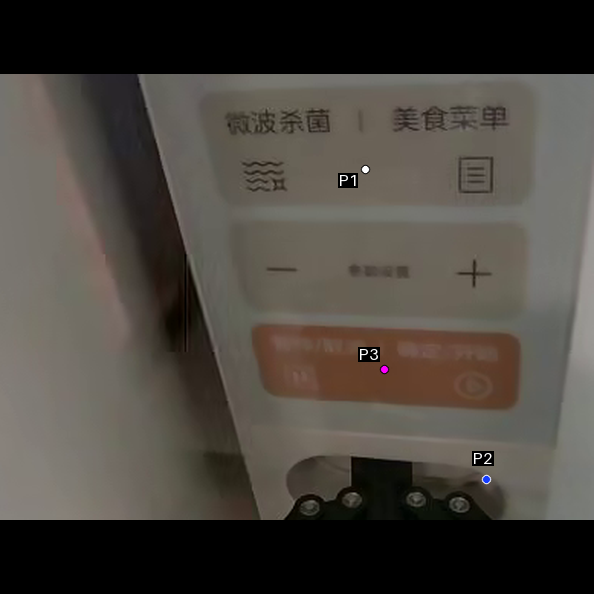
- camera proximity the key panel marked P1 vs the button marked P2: the key panel
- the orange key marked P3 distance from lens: 13.4 cm
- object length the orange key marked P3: 5.9 cm
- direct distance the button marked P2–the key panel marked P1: 8.9 cm
